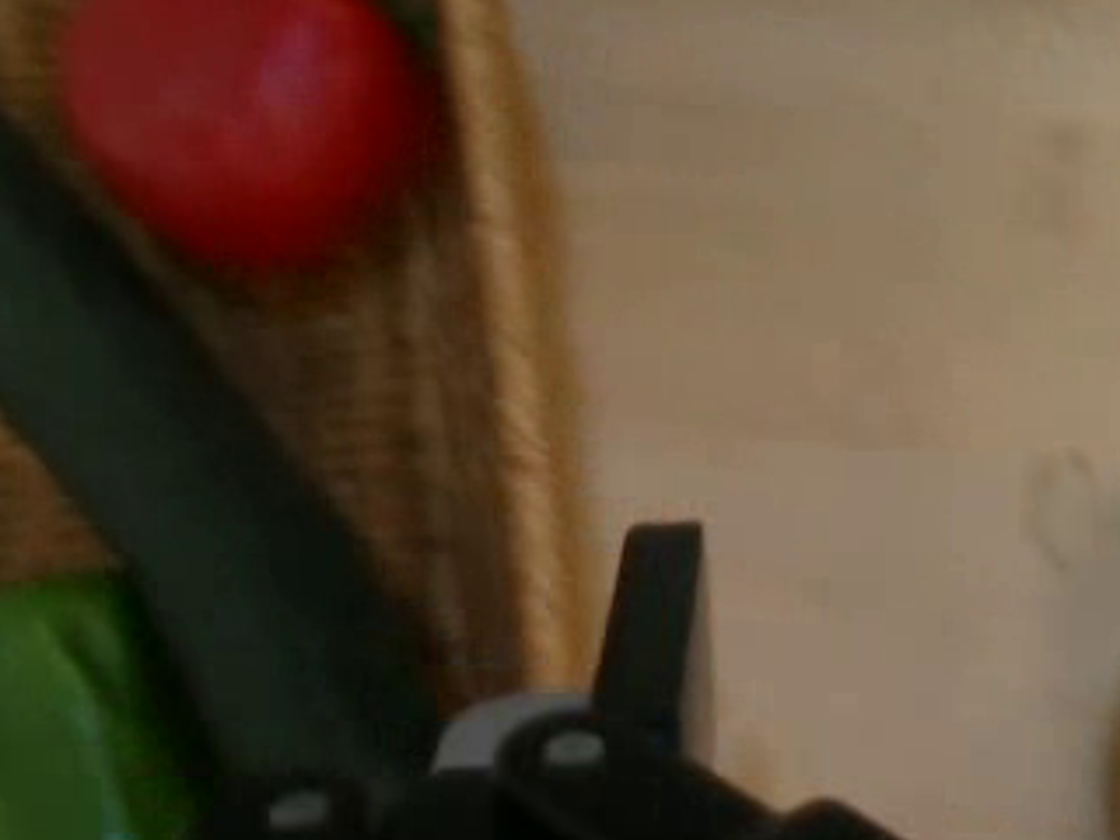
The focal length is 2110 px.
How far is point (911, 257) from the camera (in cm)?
42.7
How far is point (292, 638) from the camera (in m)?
0.364
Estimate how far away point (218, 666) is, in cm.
36.5
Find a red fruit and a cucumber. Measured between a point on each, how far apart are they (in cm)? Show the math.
Red fruit: pixel (250, 103), depth ~ 40.0 cm
Cucumber: pixel (295, 652), depth ~ 36.2 cm
Offset across the image ~ 9.7 cm
Depth offset = 40.0 - 36.2 = 3.8 cm
Distance = sqrt(offset across the image**2 + depth offset**2) = sqrt(9.7**2 + 3.8**2) = 10.4 cm
